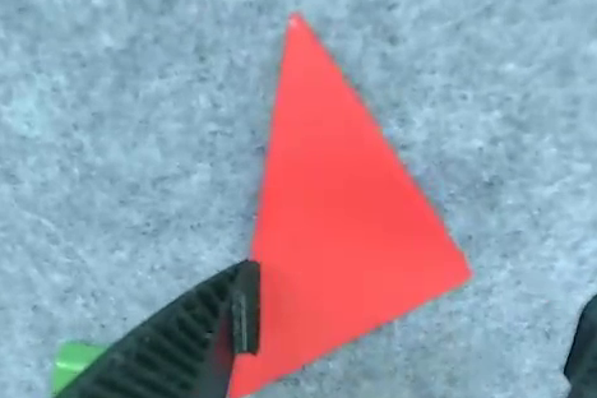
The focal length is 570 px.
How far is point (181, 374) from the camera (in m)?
0.09
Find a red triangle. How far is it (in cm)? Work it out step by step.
Position in the image: (352, 249)
Opposite edges: (260, 206), (447, 235)
Apparent size = √((447 − 260)² + (235 − 206)²) = 189 px
True size ≈ 4.2 cm
Distance = focal length × true size ÷ apparent size = 570 × 4.2 ÷ 189 = 12.7 cm
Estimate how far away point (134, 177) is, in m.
0.13
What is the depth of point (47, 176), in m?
0.13
